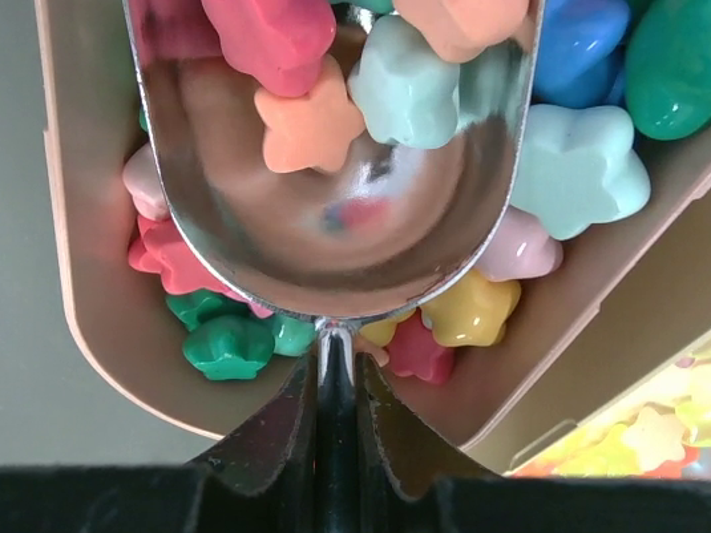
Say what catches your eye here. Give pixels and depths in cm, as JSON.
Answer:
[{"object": "scoop", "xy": [326, 208], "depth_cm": 10.8}]

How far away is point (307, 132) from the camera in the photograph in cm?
9.9

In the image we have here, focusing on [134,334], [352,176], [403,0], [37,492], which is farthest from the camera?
[134,334]

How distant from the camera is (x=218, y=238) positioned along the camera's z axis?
0.102 meters

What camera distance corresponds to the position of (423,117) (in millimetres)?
94

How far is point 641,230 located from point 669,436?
0.328ft

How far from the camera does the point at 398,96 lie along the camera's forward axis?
3.63 inches

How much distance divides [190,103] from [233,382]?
0.082 m

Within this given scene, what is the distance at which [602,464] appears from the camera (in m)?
0.180

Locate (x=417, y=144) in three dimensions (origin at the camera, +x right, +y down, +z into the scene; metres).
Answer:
(0.012, -0.023, 0.098)

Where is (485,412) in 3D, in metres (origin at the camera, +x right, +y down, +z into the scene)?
(0.033, 0.037, 0.131)

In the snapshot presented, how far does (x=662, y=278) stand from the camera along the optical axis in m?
0.107

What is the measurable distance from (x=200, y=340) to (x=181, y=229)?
0.161 feet

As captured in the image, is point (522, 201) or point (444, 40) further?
point (522, 201)

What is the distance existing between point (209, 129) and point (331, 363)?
0.170 ft

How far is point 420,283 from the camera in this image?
0.344 ft

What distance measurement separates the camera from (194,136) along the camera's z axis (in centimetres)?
9.6

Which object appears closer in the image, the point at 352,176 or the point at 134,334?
the point at 352,176
